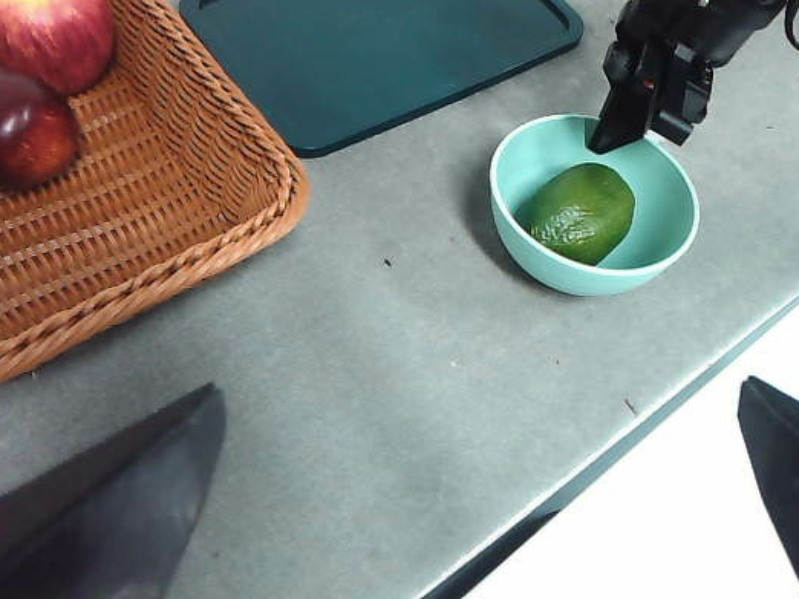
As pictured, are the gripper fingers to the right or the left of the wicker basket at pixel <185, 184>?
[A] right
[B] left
[A] right
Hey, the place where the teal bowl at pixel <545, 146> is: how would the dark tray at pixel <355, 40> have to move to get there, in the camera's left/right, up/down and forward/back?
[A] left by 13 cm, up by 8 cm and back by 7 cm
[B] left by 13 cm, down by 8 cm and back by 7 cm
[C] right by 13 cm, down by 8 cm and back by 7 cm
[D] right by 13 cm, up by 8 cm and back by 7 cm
[C] right by 13 cm, down by 8 cm and back by 7 cm
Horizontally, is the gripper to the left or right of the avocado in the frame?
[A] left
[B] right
[A] left
